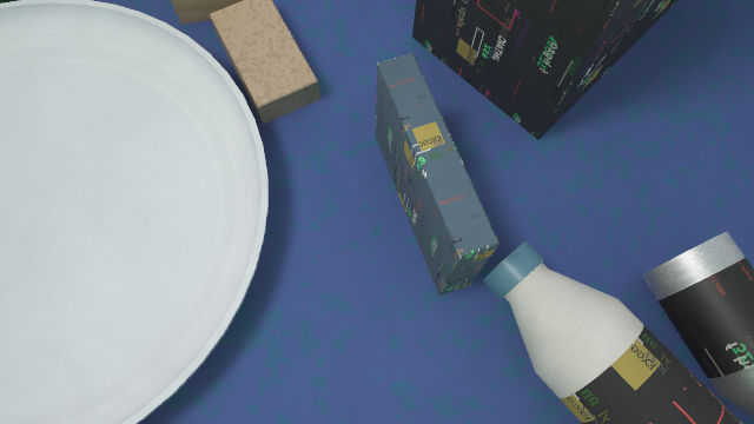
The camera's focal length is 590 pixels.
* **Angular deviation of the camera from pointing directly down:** 20 degrees
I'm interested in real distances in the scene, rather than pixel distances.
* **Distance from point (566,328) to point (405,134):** 4.5 in
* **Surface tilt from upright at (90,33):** 59 degrees
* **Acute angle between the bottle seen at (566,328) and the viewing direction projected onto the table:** 43 degrees
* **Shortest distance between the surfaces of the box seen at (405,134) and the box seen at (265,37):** 1.7 in
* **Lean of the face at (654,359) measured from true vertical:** 68 degrees
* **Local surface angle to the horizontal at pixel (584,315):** 23 degrees
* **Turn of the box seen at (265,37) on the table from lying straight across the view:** 62 degrees
